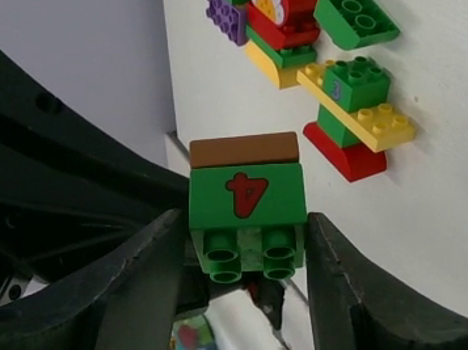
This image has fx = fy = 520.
From the camera's view, does putting your hand on the right side of the purple plastic brick at (x=230, y=17) and pushing move the purple plastic brick at (x=230, y=17) toward the green lego at (x=349, y=15)?
Answer:
no
To approach the green lego at (x=349, y=15) from the side away from the purple plastic brick at (x=230, y=17), do I come in from the right or left, in the camera view?
Answer:
right
